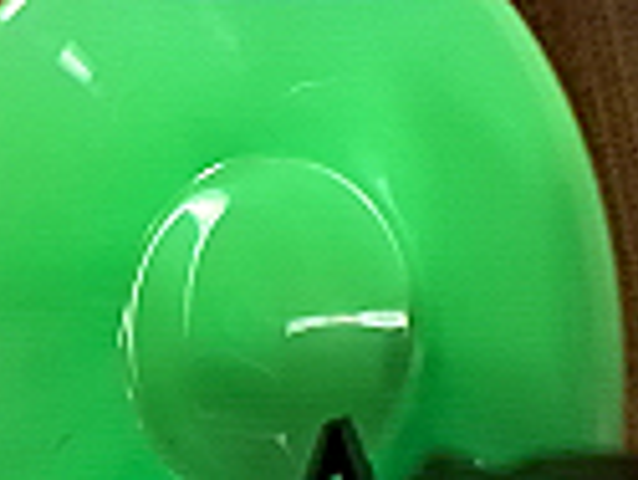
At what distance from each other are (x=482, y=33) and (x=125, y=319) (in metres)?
0.18

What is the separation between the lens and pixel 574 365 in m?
0.07

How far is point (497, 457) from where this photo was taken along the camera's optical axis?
8.9 centimetres

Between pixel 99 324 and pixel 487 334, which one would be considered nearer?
pixel 487 334

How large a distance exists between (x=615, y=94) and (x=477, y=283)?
700 millimetres

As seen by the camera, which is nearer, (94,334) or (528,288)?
(528,288)

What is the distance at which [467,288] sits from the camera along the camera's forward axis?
4.40 inches

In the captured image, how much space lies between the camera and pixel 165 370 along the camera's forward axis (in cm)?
19.9

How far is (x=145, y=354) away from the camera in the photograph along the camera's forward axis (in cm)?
20.2

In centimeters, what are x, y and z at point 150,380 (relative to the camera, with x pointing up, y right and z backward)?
(-6.2, -7.4, -20.0)

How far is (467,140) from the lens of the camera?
9.7 centimetres

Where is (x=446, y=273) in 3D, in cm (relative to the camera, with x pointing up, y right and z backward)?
(-0.9, 3.3, -12.1)

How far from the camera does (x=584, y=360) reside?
6.9 centimetres

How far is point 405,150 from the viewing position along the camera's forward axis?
12.4cm

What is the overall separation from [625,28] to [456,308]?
72.6 centimetres

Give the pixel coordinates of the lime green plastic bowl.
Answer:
(257, 257)

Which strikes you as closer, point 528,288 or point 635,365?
point 528,288

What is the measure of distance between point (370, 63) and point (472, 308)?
6.5 centimetres
